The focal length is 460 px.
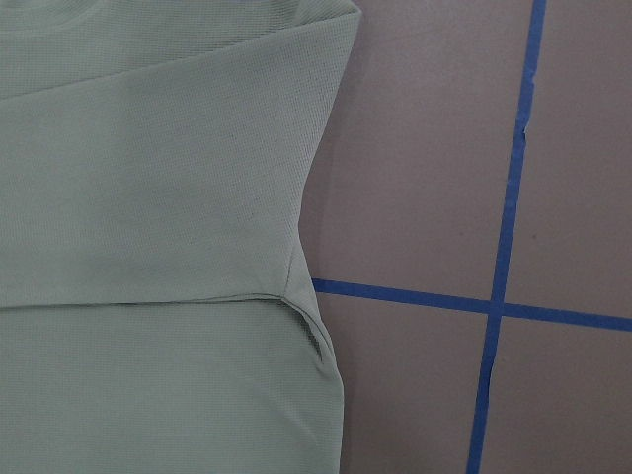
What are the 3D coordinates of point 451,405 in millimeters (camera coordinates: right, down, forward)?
(101, 128, 344)

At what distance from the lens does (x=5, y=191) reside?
335mm

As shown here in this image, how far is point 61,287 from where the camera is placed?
334mm

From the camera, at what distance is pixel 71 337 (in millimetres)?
334

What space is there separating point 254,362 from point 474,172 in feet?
0.714

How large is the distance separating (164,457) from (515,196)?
0.326 meters

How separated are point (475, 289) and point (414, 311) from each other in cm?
4.9

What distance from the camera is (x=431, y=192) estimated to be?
34.2cm

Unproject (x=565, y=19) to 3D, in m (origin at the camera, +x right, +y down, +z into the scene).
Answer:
(0.187, -0.163, 0.343)

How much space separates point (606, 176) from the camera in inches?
13.55

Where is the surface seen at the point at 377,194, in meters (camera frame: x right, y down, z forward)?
(0.045, -0.031, 0.342)

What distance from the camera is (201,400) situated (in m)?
0.337

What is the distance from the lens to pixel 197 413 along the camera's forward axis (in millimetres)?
337

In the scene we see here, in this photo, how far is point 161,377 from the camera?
1.101 ft

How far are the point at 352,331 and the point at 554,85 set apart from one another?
240 millimetres

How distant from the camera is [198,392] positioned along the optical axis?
13.26 inches

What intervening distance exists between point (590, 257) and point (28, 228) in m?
0.419

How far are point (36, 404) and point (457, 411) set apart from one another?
312mm
